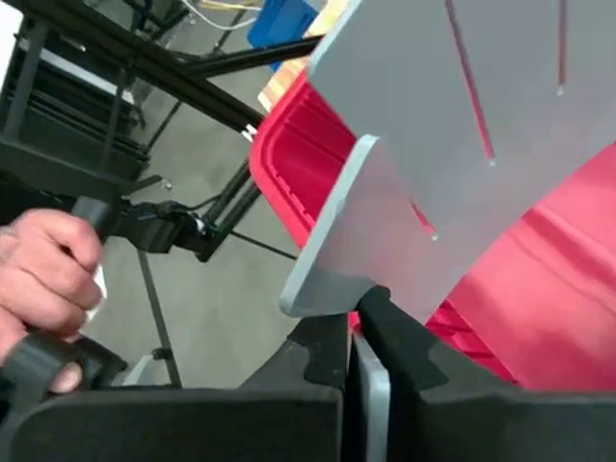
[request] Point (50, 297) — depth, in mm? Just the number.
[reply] 261
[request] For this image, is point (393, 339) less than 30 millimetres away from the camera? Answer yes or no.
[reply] no
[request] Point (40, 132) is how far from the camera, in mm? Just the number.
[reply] 2254
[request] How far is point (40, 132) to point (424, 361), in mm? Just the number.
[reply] 2699
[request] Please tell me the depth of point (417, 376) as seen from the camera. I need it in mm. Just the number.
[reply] 61
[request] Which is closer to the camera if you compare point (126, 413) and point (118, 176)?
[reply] point (126, 413)
